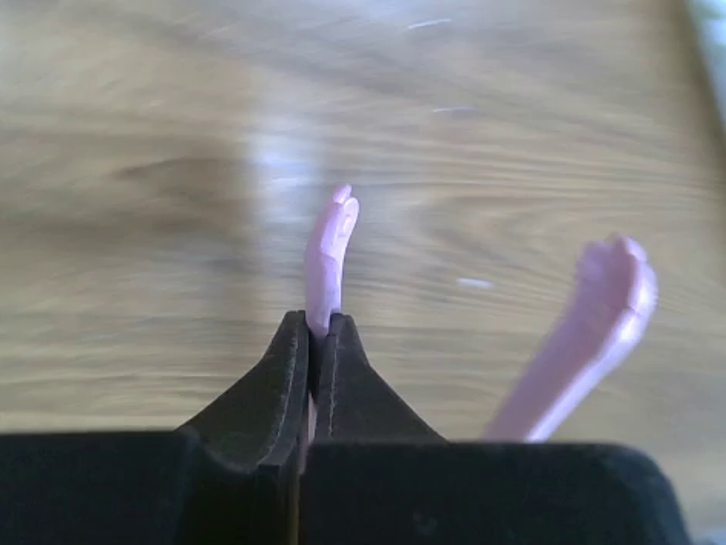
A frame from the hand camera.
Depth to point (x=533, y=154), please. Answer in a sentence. Point (x=533, y=154) lies at roughly 204 mm from the camera.
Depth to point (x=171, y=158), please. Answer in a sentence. Point (x=171, y=158) lies at roughly 161 mm from the camera.
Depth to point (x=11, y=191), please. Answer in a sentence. Point (x=11, y=191) lies at roughly 150 mm from the camera.
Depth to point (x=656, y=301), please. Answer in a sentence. Point (x=656, y=301) lies at roughly 265 mm from the camera.
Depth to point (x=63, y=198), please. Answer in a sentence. Point (x=63, y=198) lies at roughly 155 mm from the camera.
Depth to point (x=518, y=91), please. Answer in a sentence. Point (x=518, y=91) lies at roughly 190 mm from the camera.
